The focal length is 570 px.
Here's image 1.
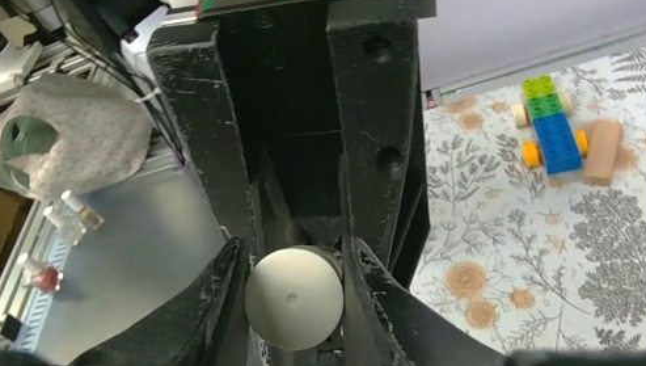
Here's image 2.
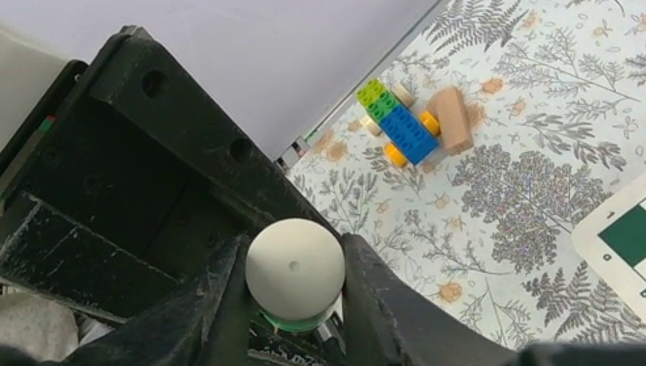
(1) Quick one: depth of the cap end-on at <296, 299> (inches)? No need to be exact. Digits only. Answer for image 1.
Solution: 5
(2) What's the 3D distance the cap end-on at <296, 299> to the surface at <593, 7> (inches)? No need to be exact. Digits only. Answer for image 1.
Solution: 29
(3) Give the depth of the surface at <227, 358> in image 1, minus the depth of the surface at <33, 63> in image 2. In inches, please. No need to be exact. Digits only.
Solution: -2
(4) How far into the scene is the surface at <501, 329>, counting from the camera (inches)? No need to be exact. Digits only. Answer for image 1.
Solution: 20
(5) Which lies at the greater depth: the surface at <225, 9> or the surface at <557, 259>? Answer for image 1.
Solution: surface at <557, 259>
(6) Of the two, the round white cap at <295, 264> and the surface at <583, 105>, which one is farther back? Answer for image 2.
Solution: surface at <583, 105>
